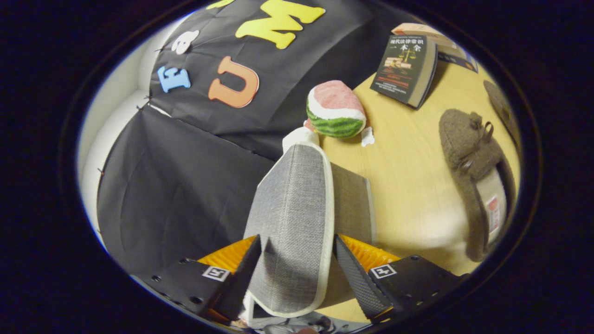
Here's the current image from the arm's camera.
How far apart are the watermelon-slice toy near x=335, y=110 and the storage box near x=350, y=204 in real space, point to point? Reply in plain English.
=> 24.9 cm or so.
Give me the range from the camera to the storage box near x=350, y=204. Reply in plain English.
=> About 20.5 cm.
How far into the scene is the watermelon-slice toy near x=335, y=110, counting from the camera? Reply in plain English.
=> Around 32.3 cm.
In terms of distance to the camera, which is greater: the surface at x=295, y=92 or the wooden table near x=408, y=171? Reply in plain English.
=> The surface at x=295, y=92 is deeper.
Is the surface at x=392, y=102 nearer the camera than the surface at x=233, y=114 is?
=> yes
How far away from the viewer does the surface at x=203, y=211 sit? Reply in plain English.
=> The camera is 79.1 cm from the surface at x=203, y=211.
Which object lies further away from the lens, the surface at x=411, y=232 or the surface at x=396, y=97? Reply in plain English.
=> The surface at x=396, y=97 lies farther out.
Tell me if the surface at x=254, y=182 is beyond 200 cm from the camera.
=> no
